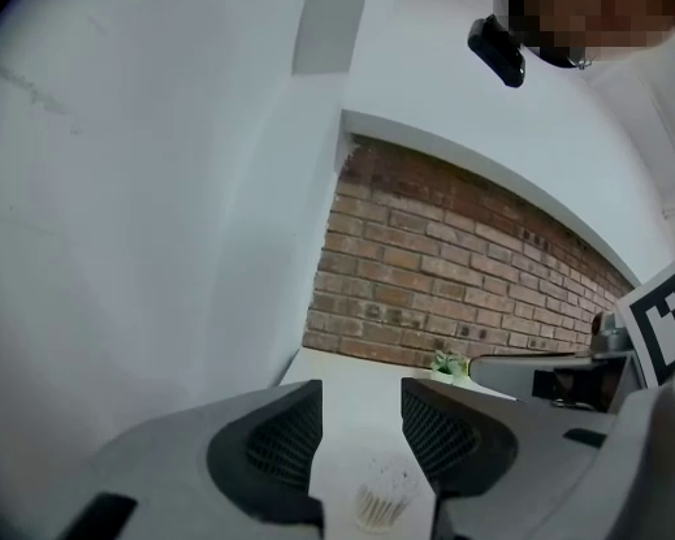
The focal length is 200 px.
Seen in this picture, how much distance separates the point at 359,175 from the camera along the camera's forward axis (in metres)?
0.586

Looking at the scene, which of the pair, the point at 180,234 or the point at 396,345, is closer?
the point at 180,234

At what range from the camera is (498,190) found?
572 mm

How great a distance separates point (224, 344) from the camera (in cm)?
35.6

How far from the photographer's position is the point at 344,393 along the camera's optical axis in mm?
354

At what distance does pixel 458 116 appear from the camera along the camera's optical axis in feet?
1.407

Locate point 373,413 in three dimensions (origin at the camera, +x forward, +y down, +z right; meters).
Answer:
(0.302, 0.263, 0.062)

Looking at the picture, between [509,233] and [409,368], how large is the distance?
1.998ft

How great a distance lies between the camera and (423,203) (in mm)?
576

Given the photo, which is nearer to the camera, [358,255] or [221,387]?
[221,387]

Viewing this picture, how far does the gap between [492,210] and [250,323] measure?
81.7 cm

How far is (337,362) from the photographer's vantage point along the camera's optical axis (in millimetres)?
500

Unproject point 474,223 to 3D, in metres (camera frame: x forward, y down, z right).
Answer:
(0.568, -0.168, 0.459)

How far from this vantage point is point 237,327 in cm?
35.9

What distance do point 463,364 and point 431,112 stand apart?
702 mm

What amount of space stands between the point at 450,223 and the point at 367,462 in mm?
653
